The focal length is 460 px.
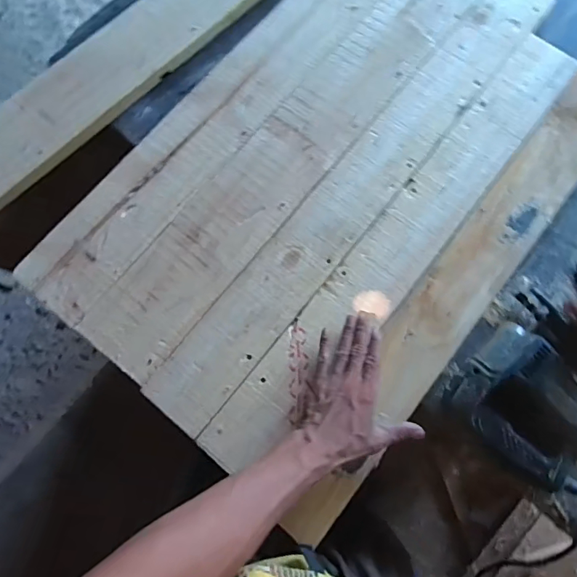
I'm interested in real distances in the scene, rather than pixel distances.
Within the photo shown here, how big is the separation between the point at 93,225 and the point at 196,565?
19.27 inches

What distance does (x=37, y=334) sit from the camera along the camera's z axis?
61.46 inches

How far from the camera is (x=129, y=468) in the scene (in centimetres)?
152.3

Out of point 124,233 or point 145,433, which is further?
point 145,433

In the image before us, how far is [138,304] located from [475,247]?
0.487 m

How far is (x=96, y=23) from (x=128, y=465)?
124.1 cm

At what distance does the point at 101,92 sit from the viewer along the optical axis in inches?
29.66

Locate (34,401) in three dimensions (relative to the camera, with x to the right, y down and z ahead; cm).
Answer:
(-76.3, 33.8, 152.0)

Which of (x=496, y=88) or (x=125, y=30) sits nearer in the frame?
(x=496, y=88)

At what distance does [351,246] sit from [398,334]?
0.467 feet

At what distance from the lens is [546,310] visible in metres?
0.591

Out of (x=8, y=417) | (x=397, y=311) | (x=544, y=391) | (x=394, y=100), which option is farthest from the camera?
(x=8, y=417)

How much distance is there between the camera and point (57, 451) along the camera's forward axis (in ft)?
4.881

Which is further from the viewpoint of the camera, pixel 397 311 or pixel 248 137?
pixel 248 137

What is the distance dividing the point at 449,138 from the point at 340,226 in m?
0.222

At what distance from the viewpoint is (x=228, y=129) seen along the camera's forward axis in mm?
716

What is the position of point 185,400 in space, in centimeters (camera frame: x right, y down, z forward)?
(-13.4, 14.8, 64.6)

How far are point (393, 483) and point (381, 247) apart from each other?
0.947 m

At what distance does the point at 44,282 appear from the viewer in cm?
70.4

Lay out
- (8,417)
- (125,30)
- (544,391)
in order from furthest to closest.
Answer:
1. (8,417)
2. (125,30)
3. (544,391)

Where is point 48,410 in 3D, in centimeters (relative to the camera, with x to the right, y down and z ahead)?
(-71.8, 36.3, 151.2)

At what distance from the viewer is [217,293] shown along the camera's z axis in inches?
26.32

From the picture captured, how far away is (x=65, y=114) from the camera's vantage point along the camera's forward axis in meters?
0.752
